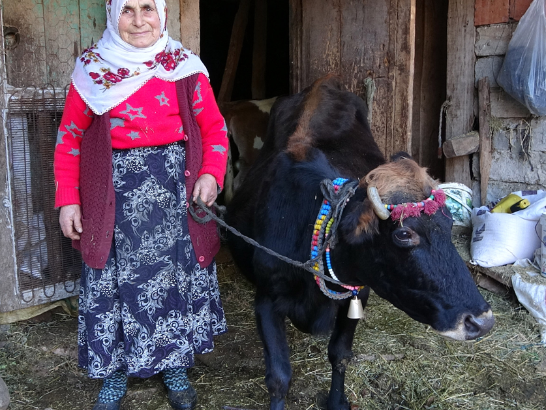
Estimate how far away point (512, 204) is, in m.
4.115
